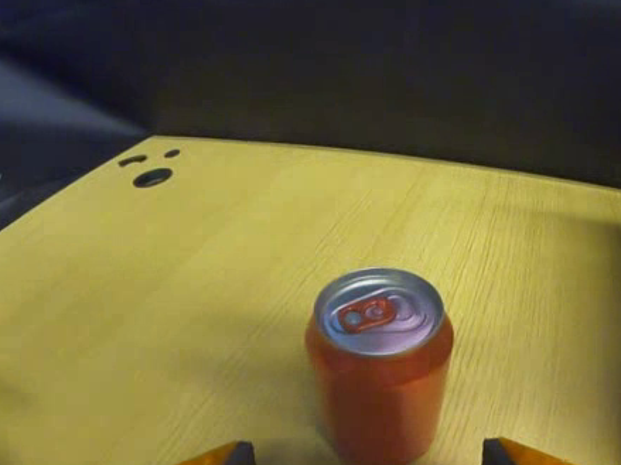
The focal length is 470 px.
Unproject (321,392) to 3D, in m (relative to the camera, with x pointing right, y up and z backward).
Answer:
(0.004, -0.081, -0.192)

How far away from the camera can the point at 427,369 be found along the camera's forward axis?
16.6cm

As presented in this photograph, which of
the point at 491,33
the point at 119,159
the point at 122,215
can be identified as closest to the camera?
the point at 491,33

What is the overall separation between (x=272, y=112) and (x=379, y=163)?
0.158 metres

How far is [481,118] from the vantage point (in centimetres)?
43.8

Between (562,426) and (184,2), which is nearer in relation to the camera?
(562,426)

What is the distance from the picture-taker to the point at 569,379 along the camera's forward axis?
0.793ft

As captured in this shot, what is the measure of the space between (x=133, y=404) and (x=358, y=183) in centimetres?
34.4

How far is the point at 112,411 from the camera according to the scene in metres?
0.268

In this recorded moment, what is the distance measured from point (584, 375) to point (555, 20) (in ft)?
1.075

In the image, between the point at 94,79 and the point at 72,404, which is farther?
the point at 94,79

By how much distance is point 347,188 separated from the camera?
1.596ft

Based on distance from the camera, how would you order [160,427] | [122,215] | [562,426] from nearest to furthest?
[562,426], [160,427], [122,215]

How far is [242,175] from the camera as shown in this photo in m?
0.547

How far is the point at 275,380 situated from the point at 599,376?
215mm

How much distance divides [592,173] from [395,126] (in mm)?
230

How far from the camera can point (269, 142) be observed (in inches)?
24.04

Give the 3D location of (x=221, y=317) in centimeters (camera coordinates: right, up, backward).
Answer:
(-7.0, -7.3, -34.0)

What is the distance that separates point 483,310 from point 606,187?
265 millimetres

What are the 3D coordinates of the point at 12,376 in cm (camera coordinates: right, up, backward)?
(-25.4, -12.8, -29.9)

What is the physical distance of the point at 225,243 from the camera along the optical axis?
428 mm

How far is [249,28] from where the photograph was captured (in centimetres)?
45.8

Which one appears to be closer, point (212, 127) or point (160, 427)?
point (160, 427)
